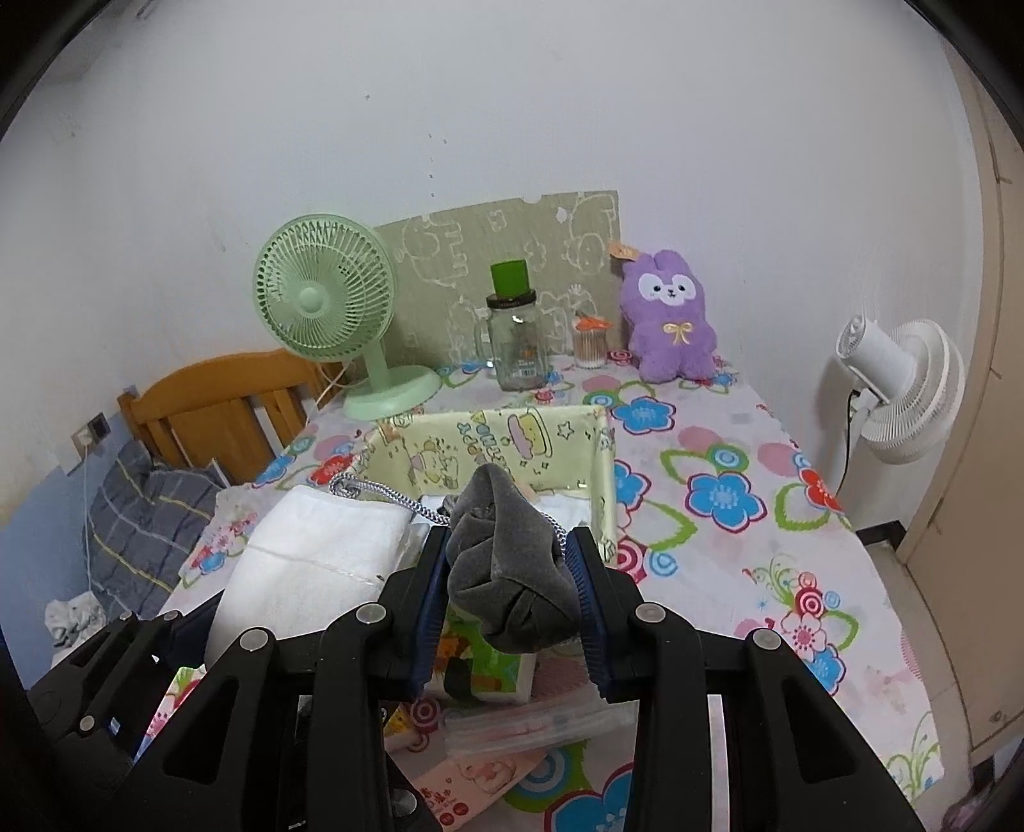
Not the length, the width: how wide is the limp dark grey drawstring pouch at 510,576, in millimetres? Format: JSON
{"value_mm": 30}
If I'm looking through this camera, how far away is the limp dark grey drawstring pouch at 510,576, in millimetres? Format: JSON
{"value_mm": 92}
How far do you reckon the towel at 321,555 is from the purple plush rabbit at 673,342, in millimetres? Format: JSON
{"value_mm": 526}
